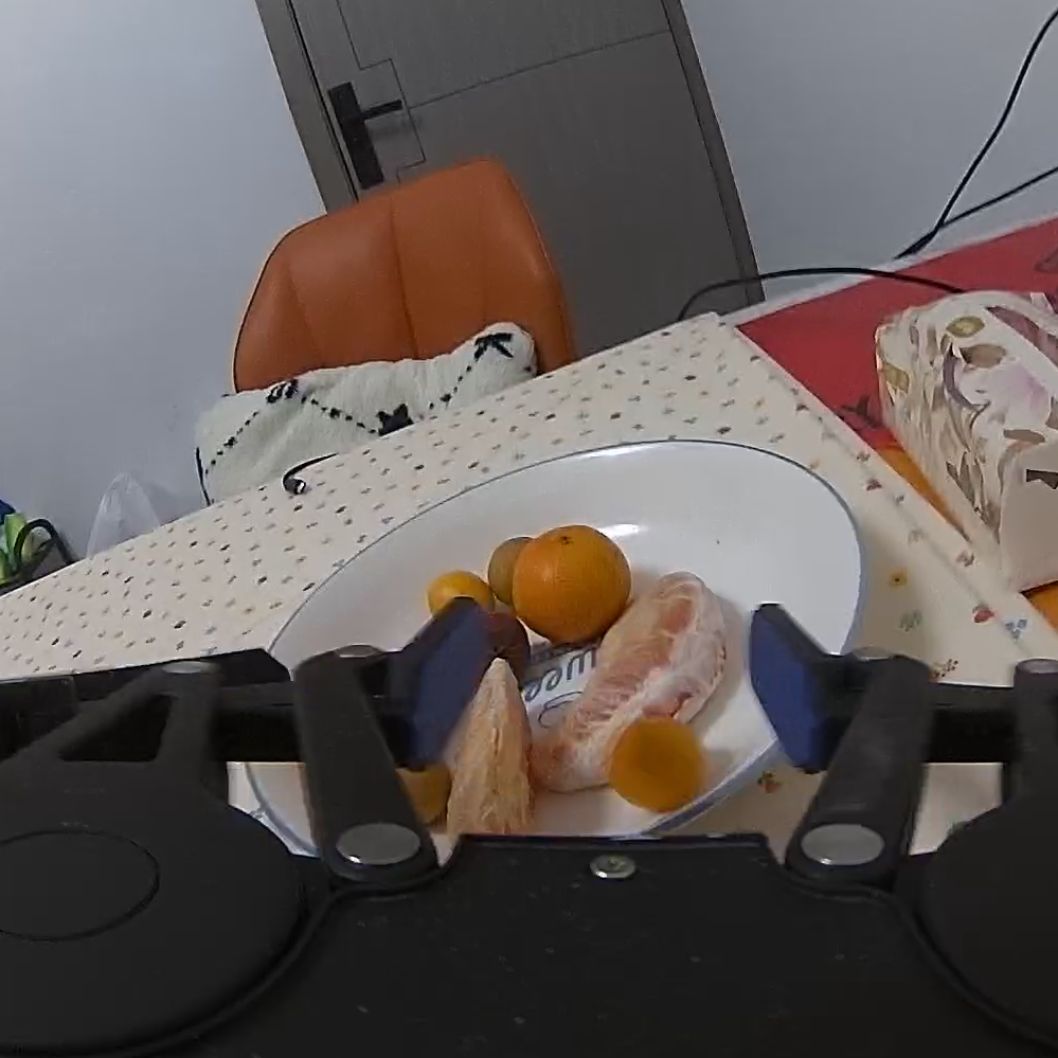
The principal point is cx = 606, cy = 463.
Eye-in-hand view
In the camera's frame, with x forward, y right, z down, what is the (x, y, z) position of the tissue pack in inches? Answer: (8.3, 4.9, 0.0)
